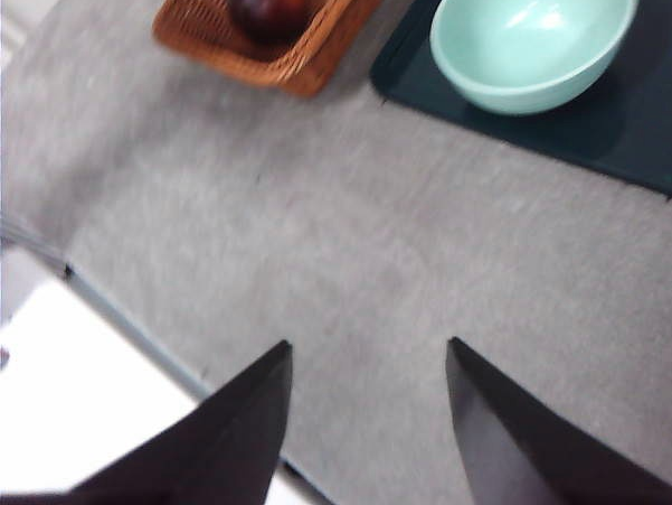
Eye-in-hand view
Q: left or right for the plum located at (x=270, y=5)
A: left
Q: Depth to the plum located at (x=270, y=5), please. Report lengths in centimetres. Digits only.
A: 42.1
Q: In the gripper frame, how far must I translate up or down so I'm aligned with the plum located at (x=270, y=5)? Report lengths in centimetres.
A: 9.8 up
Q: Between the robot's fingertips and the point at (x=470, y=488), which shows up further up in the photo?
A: the robot's fingertips
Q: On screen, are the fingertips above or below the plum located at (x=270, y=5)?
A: below
